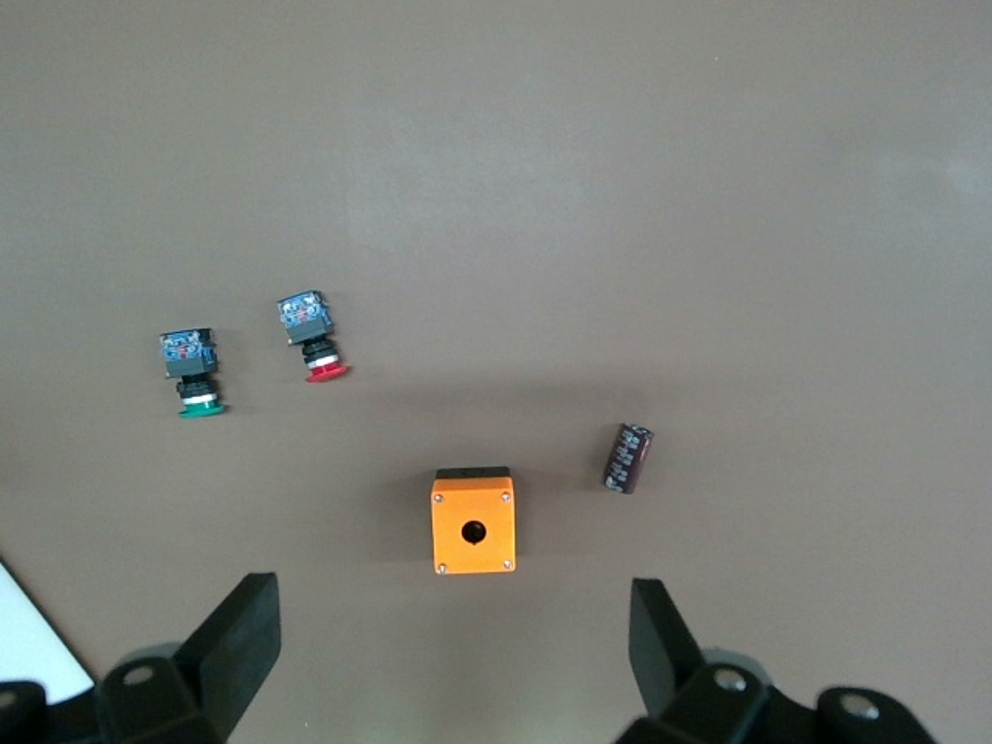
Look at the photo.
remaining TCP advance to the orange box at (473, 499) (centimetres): 35.1
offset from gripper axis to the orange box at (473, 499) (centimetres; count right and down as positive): (-0.9, 9.1)
